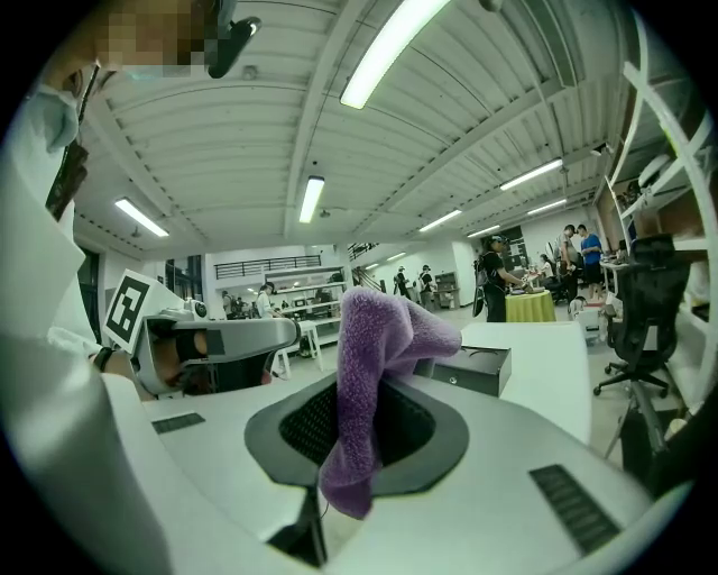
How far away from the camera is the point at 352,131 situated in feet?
5.215

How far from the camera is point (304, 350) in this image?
3.188m

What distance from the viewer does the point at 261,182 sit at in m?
2.079

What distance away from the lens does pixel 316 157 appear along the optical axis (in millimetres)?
1911

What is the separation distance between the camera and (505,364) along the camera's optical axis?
35.5 centimetres

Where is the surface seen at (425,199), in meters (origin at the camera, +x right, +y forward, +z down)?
(1.443, 3.479, -1.956)

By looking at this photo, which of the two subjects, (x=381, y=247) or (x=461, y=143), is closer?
(x=461, y=143)

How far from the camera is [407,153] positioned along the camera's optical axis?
2.045 meters

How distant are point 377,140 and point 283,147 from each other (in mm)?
1174

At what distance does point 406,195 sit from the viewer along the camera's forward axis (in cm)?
288.5

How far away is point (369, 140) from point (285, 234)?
104.33 inches

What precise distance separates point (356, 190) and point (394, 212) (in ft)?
4.357

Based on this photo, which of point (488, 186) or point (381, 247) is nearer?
point (488, 186)

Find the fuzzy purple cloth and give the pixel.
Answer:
(366, 371)

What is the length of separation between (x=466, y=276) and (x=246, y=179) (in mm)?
6185

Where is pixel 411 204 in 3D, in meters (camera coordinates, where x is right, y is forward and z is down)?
(1.153, 3.691, -1.895)

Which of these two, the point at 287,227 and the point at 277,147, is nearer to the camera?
the point at 277,147

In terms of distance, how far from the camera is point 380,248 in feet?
18.025
